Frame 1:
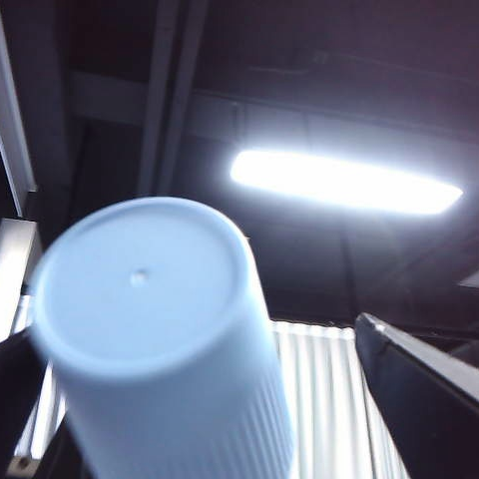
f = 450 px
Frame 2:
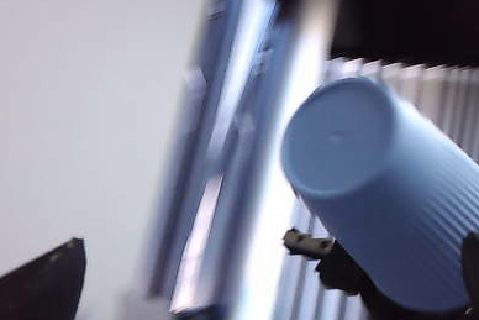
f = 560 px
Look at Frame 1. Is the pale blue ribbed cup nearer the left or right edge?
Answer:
left
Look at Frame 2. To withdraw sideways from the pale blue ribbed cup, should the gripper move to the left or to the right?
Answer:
left
